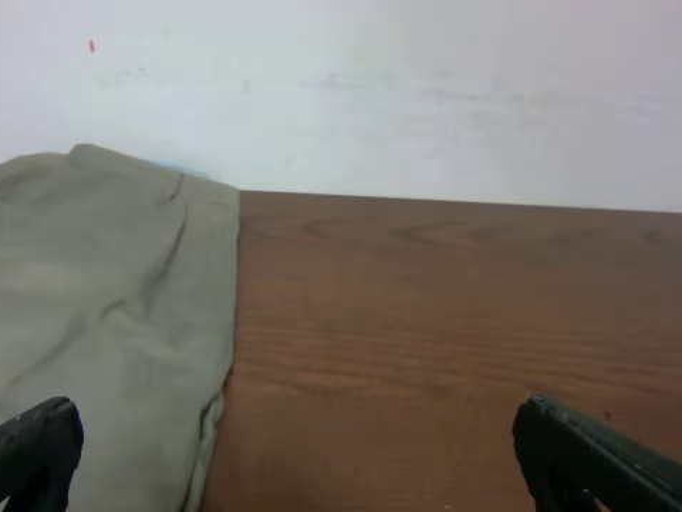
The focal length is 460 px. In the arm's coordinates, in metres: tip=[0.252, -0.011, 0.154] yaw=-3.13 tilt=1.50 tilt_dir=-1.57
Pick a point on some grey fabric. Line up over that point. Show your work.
Grey fabric: at (49, 292)
Where the gripper would land: below the image
Offset right in the image ≈ -0.163 m
Offset up in the image ≈ 0.195 m
Image right, in the arm's axes = (cos(yaw), sin(yaw)) = (cos(-3.13), sin(-3.13)) = (-1.000, -0.012)
Image up, in the arm's axes = (-sin(yaw), cos(yaw)) = (0.012, -1.000)
Move = offset right * image right + offset up * image up = -0.163 * (-1.000, -0.012) + 0.195 * (0.012, -1.000) = (0.165, -0.193) m
New position = tip + move = (0.252, -0.011) + (0.165, -0.193) = (0.417, -0.204) m
Length of the move = sqrt(0.165^2 + (-0.193)^2) = 0.254 m
Lined up before moving (within 0.02 m)? 0.254 >= 0.02, so no
